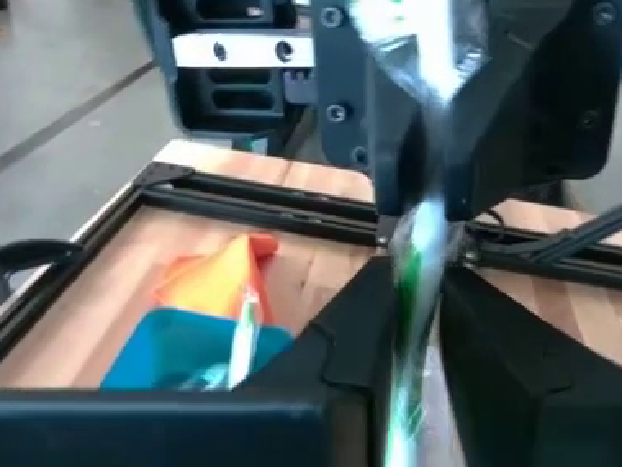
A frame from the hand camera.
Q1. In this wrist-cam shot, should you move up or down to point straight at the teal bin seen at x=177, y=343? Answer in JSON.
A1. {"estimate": "down"}

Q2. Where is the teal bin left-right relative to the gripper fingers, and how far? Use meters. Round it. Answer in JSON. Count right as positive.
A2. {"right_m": -0.17}

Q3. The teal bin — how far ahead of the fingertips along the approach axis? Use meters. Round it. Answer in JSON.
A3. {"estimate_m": 0.28}

